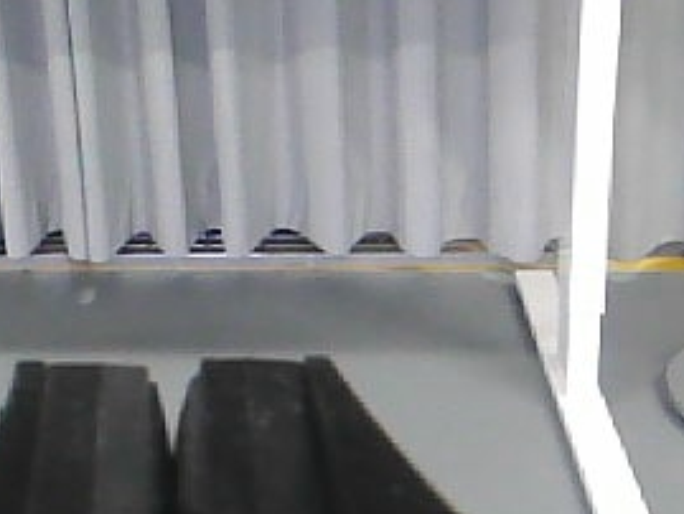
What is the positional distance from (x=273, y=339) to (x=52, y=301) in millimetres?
397

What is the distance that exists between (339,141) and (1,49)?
575 millimetres

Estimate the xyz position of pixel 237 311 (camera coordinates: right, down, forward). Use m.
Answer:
(-0.169, 0.090, 2.054)

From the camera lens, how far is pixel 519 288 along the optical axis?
6.888 ft

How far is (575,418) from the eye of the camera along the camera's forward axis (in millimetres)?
1772

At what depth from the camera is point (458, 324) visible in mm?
2034

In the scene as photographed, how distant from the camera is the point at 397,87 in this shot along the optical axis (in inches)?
80.78

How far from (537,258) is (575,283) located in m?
0.457

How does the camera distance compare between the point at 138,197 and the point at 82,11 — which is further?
the point at 138,197

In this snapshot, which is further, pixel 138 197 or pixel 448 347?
pixel 138 197

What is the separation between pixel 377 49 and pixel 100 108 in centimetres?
46.5

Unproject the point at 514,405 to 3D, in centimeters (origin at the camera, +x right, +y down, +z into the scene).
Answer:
(23.5, 20.4, 183.7)

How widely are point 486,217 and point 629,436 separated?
522 millimetres

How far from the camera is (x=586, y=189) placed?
165.9 centimetres

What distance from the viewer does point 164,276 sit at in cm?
215.1

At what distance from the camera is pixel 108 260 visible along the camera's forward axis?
2170mm

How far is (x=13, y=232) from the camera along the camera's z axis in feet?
6.992

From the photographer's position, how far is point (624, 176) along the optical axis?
214.2 centimetres

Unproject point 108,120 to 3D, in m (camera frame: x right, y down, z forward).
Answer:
(-0.389, -0.224, 2.064)

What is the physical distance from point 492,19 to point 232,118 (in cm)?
44.0
